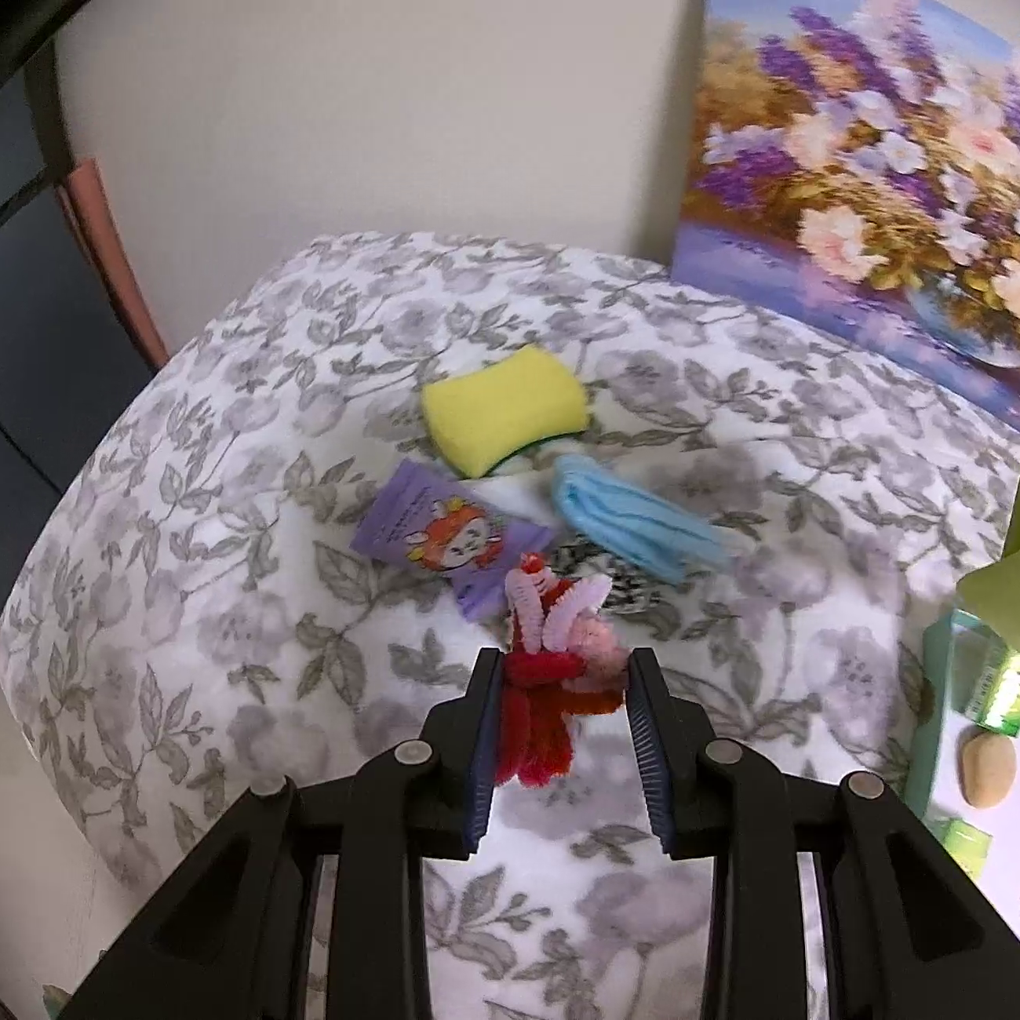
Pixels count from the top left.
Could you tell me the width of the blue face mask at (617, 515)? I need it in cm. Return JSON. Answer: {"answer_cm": 3.4}
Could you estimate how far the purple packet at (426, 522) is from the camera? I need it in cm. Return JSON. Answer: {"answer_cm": 25.5}
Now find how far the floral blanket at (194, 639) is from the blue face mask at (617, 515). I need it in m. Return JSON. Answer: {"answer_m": 0.272}
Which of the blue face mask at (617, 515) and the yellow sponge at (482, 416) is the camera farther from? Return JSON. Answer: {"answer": "yellow sponge"}
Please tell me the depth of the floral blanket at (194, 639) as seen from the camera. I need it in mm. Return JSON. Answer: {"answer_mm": 239}
